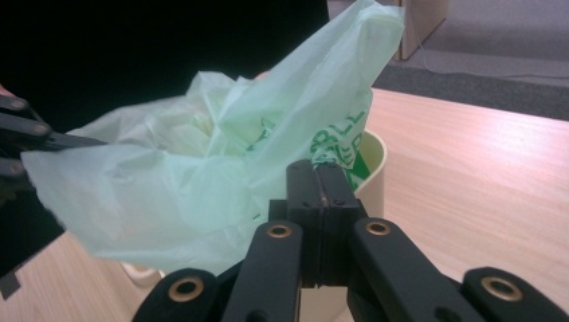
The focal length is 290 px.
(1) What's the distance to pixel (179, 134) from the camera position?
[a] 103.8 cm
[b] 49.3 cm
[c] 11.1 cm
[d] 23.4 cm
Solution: d
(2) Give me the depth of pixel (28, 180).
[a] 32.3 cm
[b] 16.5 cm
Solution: b
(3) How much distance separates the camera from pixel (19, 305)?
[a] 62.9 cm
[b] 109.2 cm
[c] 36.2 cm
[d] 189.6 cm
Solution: c
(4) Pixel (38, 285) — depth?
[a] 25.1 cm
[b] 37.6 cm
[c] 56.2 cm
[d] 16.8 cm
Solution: b
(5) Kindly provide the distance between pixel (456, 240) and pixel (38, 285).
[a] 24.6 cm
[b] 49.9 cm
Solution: b
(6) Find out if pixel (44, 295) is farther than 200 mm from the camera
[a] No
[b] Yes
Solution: b
